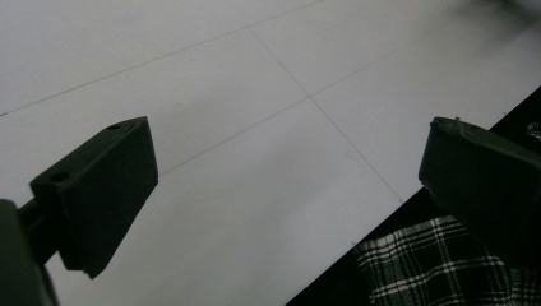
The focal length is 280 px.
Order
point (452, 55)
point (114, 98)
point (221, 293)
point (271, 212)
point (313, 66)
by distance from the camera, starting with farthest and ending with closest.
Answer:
point (452, 55) → point (313, 66) → point (114, 98) → point (271, 212) → point (221, 293)

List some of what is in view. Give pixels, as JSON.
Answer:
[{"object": "plaid sleeve", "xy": [433, 262]}]

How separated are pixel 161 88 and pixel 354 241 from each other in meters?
0.177

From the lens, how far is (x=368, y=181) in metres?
0.200

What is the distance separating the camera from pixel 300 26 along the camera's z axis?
267 mm

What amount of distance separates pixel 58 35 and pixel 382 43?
286mm

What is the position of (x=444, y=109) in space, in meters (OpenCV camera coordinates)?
(0.154, -0.039, 0.244)

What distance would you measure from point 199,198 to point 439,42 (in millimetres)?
286

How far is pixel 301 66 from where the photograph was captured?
0.796ft

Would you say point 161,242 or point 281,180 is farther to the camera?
point 281,180

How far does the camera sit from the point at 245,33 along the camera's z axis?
25.1 cm

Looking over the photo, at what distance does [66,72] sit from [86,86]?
0.020 m

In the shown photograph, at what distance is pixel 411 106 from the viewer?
0.240 metres

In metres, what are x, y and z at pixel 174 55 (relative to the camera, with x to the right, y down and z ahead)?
(-0.080, -0.081, 0.228)

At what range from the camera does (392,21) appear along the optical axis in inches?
11.46

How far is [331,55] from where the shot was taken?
0.835 feet

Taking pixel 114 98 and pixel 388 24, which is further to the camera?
pixel 388 24

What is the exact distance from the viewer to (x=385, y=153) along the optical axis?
0.701 feet
